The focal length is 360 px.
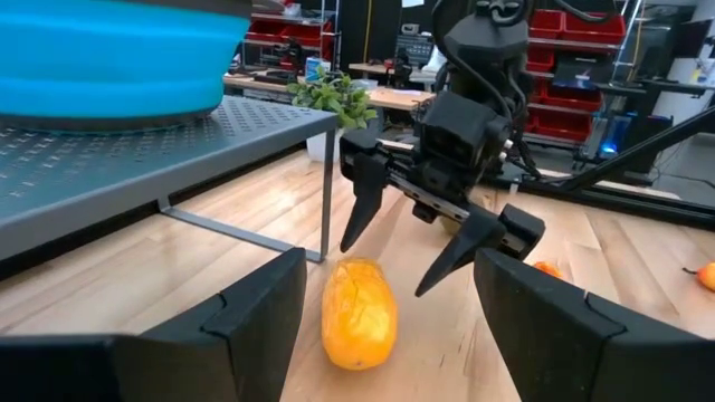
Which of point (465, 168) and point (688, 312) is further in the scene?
point (688, 312)

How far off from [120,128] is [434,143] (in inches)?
8.46

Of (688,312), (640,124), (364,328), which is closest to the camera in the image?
(364,328)

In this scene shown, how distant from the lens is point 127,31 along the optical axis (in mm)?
170

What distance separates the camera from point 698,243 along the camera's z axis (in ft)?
1.649

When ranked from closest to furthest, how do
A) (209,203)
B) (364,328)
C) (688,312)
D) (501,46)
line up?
(364,328)
(501,46)
(688,312)
(209,203)

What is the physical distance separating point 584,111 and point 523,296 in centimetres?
434.7

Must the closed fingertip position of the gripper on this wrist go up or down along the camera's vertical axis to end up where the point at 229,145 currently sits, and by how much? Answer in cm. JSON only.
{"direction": "up", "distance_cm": 5.2}

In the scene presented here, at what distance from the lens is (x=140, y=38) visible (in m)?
0.175

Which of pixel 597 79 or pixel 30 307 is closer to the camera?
pixel 30 307

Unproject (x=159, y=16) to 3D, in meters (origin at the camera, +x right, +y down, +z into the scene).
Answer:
(-0.098, -0.092, 0.175)

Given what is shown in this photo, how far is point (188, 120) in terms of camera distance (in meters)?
0.233

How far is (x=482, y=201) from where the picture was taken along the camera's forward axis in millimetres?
576

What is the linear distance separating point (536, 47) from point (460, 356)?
4.397m

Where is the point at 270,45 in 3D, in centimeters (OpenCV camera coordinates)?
(-112.9, -201.1, 454.3)

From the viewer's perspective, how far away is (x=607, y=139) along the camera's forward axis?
355.2 cm

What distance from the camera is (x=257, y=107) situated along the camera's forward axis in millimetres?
314

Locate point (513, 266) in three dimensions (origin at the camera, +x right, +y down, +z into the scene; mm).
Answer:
(38, 15, 90)

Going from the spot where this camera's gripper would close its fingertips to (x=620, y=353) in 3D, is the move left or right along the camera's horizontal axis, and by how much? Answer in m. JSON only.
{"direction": "right", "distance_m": 0.030}

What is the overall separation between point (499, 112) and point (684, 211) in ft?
1.597

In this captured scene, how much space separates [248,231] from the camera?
0.421 m

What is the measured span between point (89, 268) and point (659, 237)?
70.2 cm

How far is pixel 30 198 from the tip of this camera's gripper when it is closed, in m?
0.129

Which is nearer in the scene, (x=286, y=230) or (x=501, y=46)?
(x=501, y=46)

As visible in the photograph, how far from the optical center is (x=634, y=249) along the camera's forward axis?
1.545 ft

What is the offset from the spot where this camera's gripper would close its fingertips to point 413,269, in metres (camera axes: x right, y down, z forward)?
(0.046, 0.050, 0.275)

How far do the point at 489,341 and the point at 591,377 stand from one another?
0.258m
